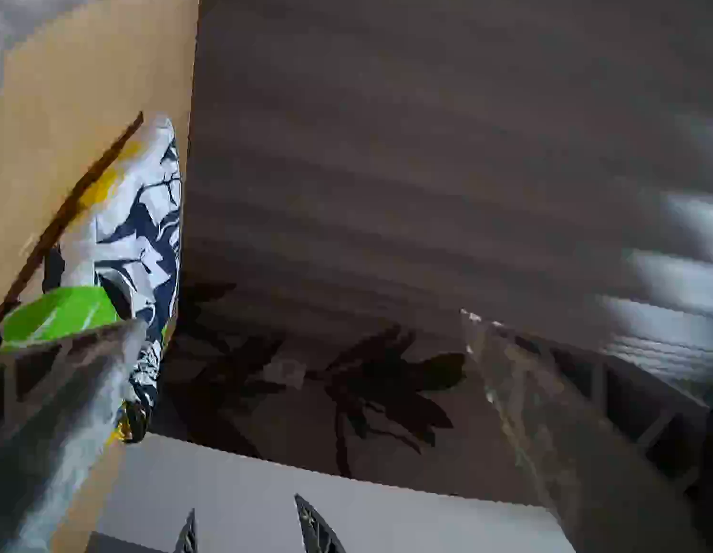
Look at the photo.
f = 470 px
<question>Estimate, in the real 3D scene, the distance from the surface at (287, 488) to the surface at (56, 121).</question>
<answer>about 85.8 centimetres</answer>
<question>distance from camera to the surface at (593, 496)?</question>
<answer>about 7.5 centimetres</answer>
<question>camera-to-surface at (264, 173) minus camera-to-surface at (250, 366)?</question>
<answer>about -18.2 centimetres</answer>
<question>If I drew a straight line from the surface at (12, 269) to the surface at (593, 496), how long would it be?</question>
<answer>about 30.5 centimetres</answer>
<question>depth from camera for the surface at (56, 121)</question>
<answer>about 25.1 centimetres</answer>
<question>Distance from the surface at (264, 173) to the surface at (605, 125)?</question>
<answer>about 85.6 centimetres</answer>
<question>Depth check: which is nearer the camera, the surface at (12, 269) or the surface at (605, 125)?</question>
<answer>the surface at (12, 269)</answer>
